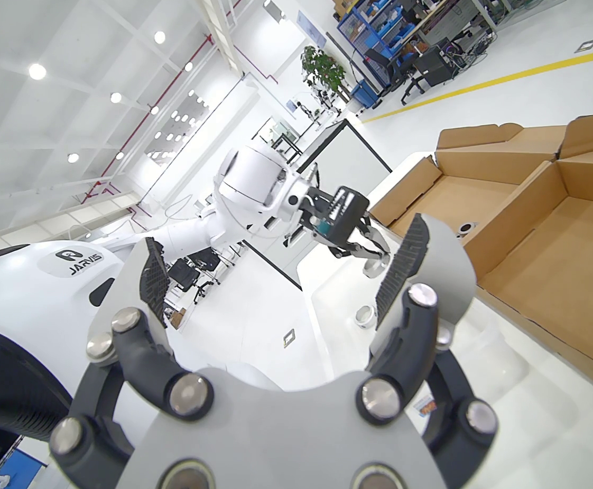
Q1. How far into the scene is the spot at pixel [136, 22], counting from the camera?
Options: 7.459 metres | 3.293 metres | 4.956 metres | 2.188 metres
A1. 3.293 metres

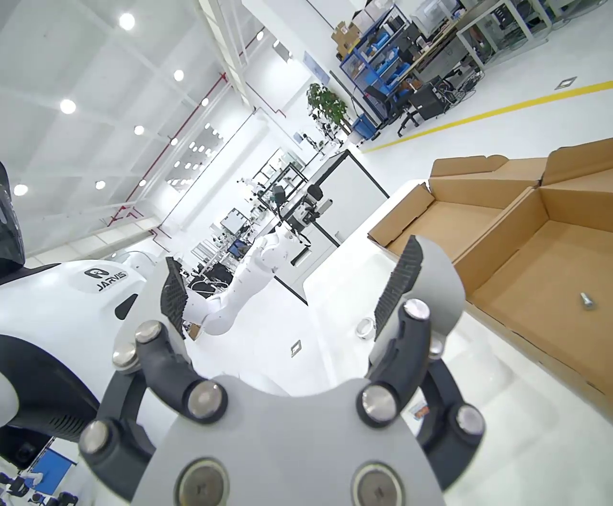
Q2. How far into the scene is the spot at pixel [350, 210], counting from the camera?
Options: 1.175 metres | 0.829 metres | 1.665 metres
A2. 1.175 metres

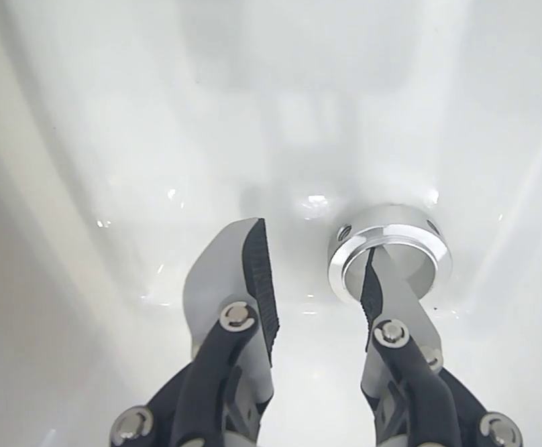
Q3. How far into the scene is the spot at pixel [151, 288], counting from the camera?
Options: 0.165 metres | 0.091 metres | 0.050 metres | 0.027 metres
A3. 0.165 metres

